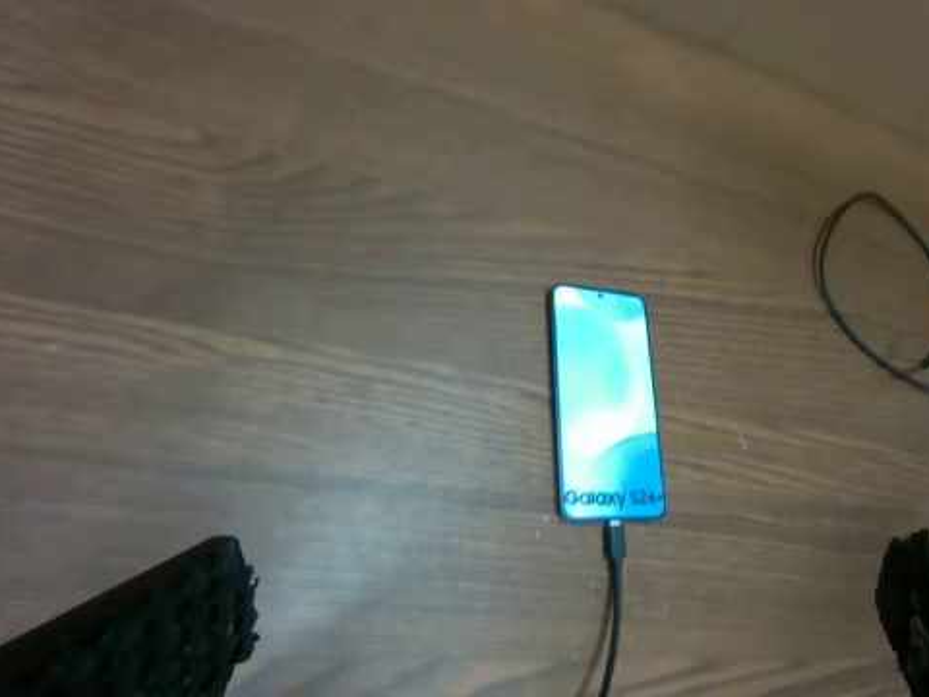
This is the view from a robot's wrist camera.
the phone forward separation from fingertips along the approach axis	10.5 inches
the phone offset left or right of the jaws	right: 1.5 inches
